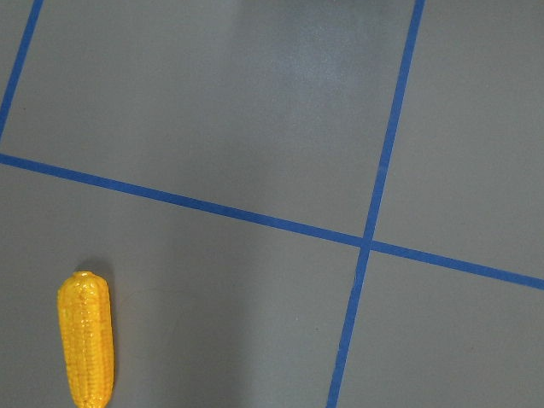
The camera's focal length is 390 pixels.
Q1. I need to know: is the spot at (225, 48) over 100 cm from the camera?
A. Yes
B. No
A1. B

Q2. The spot at (225, 48) to the spot at (139, 370), how far?
A. 15.9 cm
B. 34.9 cm
A2. B

Q3. Find the distance between the spot at (150, 67) and the camera.
A. 298.6 cm
B. 81.1 cm
C. 155.6 cm
D. 42.3 cm
A3. D

Q4. How far back from the lens is the spot at (59, 182)?
A. 12.7 cm
B. 41.3 cm
C. 27.9 cm
D. 18.8 cm
A4. B

Q5. Depth of the spot at (255, 353) from the viewer?
A. 40.4 cm
B. 67.3 cm
A5. A

